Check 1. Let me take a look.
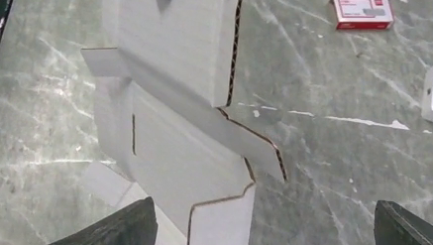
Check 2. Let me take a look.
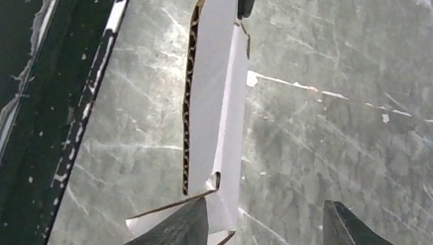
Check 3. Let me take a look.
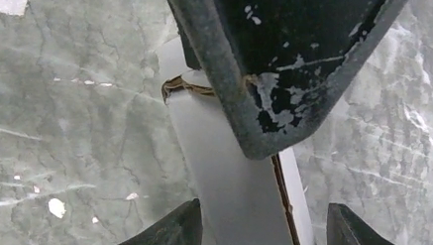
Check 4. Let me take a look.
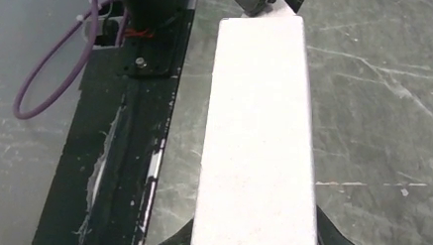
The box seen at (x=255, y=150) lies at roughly 9.8 cm from the camera.
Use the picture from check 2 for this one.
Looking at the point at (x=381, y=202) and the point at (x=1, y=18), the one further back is the point at (x=1, y=18).
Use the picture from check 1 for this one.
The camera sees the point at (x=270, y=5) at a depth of 50.7 cm.
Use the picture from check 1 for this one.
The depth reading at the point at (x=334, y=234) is 41.4 cm.
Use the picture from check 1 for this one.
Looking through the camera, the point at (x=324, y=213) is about 42.1 cm away.
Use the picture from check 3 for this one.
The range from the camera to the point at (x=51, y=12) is 16.5 cm.
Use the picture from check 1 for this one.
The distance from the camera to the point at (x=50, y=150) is 41.9 cm.
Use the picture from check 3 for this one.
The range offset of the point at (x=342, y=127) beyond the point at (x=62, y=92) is 3.4 cm.
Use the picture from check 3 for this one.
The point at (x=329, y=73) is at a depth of 6.1 cm.
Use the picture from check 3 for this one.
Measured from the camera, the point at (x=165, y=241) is 10.7 cm away.
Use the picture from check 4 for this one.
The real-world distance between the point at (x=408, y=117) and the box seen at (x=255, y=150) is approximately 39.2 cm.
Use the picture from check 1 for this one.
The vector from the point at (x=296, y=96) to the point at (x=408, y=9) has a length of 20.5 cm.
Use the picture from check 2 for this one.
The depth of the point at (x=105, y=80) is 41.0 cm.
